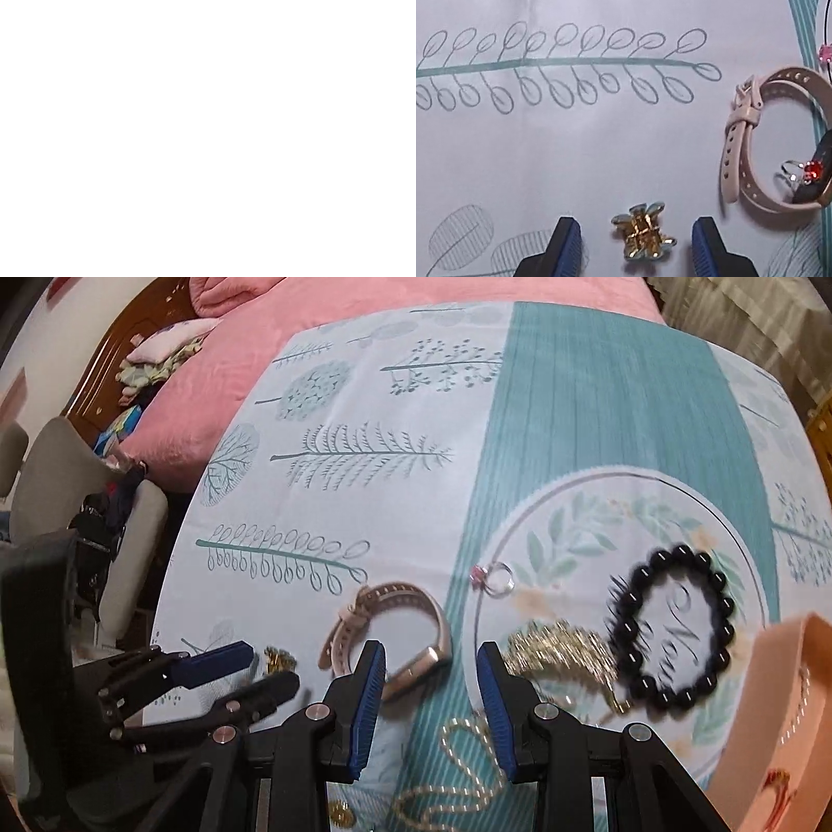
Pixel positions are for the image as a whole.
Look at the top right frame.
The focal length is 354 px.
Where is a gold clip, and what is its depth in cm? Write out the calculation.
Position in the image: (643, 237)
Edge pixels: (635, 205), (653, 260)
Apparent size = sqrt((653 - 635)**2 + (260 - 205)**2) = 58 px
Real size ~ 2.3 cm
Distance = focal length * real size / apparent size = 354 * 2.3 / 58 = 14.0 cm
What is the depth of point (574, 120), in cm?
14.5
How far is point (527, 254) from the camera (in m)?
0.13
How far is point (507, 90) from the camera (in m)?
0.14
